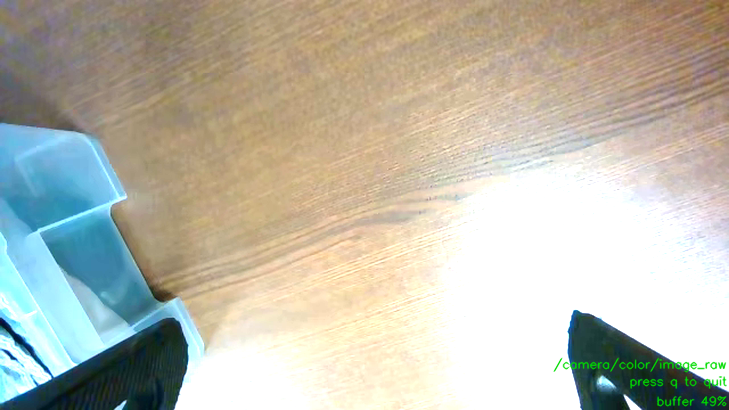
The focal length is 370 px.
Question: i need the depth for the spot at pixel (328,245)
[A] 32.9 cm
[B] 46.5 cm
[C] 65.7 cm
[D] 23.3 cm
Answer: A

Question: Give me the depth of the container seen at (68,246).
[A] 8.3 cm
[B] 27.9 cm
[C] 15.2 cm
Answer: B

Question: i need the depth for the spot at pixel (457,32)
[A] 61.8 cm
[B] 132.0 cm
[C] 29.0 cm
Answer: C

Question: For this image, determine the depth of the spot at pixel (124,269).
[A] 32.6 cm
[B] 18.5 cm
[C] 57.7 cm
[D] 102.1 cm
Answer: A

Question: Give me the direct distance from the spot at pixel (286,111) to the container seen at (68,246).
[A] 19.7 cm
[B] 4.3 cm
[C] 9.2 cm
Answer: A

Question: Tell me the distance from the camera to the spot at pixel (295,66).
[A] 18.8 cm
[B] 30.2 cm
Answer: B

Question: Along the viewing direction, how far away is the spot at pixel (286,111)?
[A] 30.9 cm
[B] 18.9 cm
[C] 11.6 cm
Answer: A

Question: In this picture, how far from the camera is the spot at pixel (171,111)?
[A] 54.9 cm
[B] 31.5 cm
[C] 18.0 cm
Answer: B

